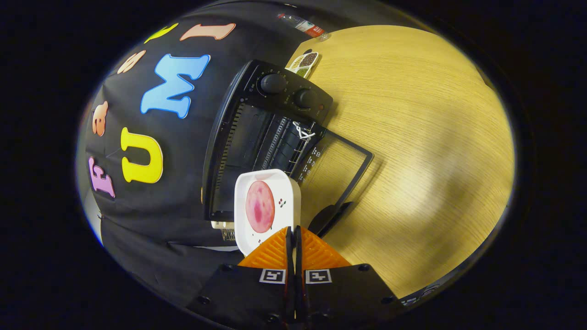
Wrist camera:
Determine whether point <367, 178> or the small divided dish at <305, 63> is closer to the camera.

Point <367, 178> is the nearer one.

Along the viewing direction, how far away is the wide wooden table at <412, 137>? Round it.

The depth is 15cm.

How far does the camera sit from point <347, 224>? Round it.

Close to 20cm.

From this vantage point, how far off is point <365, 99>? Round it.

It's 22cm away.

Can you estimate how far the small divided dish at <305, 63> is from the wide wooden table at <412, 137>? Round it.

Roughly 44cm in a straight line.

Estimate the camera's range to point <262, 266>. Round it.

About 7cm.

